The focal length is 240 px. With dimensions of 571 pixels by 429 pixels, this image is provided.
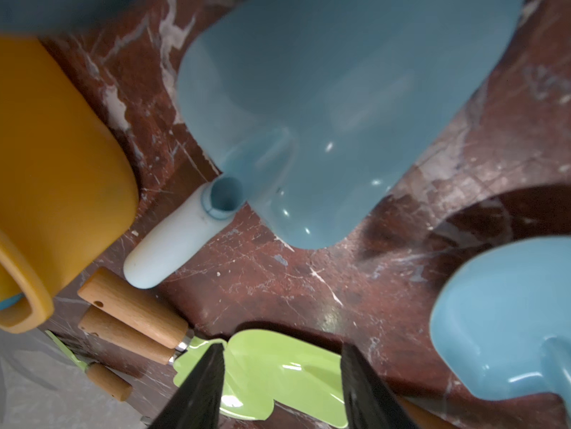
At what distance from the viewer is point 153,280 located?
112 mm

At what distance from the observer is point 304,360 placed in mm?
161

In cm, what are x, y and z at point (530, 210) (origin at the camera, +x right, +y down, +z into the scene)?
(8.0, -0.1, 8.0)

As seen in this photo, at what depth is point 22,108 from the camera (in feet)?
0.293

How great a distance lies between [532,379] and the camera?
0.343 feet

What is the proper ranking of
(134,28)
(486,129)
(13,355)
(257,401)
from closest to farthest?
(486,129) < (134,28) < (257,401) < (13,355)

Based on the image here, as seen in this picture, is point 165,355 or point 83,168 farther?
point 165,355

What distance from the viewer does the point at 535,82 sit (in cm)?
6.5

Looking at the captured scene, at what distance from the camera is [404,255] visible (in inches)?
4.10

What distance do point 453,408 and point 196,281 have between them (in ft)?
0.587

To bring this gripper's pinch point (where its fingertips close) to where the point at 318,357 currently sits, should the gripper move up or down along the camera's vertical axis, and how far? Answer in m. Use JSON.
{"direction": "down", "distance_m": 0.034}

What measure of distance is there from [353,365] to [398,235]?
0.163 feet

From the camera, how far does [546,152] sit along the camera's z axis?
71 mm

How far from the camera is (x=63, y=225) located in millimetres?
92

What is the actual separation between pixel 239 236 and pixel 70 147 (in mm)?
82

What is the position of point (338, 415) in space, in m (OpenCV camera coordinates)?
(0.038, 0.135, 0.173)

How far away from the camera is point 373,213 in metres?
0.100

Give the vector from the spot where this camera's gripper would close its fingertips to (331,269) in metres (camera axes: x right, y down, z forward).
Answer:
(0.024, -0.025, 0.028)

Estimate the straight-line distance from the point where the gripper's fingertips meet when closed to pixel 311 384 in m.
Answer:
0.097

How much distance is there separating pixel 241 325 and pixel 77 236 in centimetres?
12.0

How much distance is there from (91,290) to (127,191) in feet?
0.316

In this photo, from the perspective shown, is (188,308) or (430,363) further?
(188,308)

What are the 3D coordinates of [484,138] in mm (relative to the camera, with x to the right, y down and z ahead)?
(61, -22, 75)

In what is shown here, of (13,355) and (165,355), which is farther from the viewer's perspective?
(13,355)

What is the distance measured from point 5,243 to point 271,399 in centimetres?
21.1

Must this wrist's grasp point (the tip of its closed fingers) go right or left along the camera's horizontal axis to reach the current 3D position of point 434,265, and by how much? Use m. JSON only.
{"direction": "right", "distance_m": 0.063}

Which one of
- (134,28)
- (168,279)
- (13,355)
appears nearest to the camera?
(134,28)
